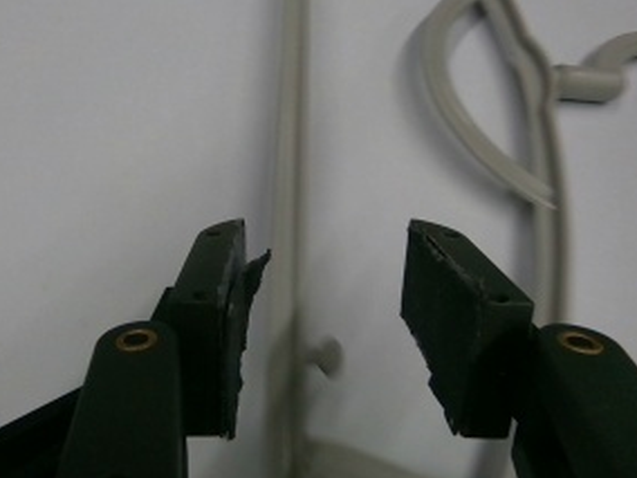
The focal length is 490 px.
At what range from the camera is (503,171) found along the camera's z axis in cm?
19.1

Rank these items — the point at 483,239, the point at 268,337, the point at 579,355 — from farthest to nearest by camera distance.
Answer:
the point at 483,239 > the point at 268,337 > the point at 579,355

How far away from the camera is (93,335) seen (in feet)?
0.508

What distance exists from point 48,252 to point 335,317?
0.105 metres

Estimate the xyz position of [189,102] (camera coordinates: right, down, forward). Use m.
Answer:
(-0.056, -0.059, 0.205)

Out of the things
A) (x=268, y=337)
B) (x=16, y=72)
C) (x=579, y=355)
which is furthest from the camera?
(x=16, y=72)

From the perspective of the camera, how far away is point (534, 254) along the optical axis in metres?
0.178

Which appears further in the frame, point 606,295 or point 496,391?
point 606,295

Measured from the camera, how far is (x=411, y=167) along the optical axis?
19.4 cm

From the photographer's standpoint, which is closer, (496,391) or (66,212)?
(496,391)

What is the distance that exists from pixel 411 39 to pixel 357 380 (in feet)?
0.528

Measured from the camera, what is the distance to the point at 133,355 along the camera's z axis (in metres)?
0.066

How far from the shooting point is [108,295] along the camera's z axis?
16.2 centimetres

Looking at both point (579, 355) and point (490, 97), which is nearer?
point (579, 355)

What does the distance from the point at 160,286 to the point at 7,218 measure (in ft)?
0.219

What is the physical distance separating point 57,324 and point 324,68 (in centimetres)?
15.2

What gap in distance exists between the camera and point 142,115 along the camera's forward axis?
20.0cm

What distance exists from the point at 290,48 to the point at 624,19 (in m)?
0.163

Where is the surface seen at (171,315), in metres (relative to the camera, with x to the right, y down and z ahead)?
(-0.023, 0.012, 0.074)

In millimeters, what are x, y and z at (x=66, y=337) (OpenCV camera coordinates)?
(-83, 32, 154)

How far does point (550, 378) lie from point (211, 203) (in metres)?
0.139

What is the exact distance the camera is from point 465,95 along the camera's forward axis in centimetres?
21.4

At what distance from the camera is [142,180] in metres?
0.185
